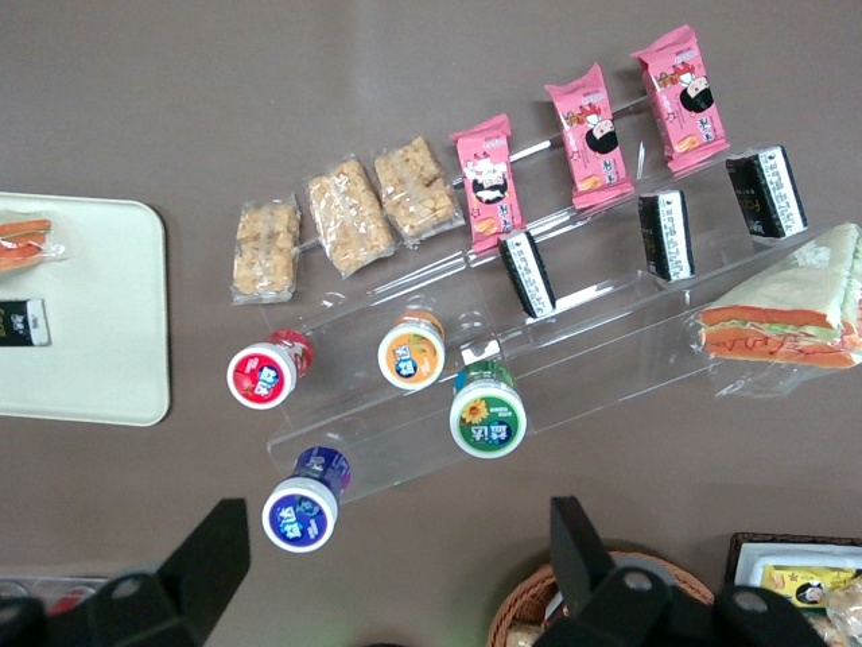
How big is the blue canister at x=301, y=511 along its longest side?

I'd put the blue canister at x=301, y=511 at 9.0 cm.

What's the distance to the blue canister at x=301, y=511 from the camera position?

I'd say 39.0 cm.

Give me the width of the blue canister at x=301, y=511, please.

About 4.9 cm.

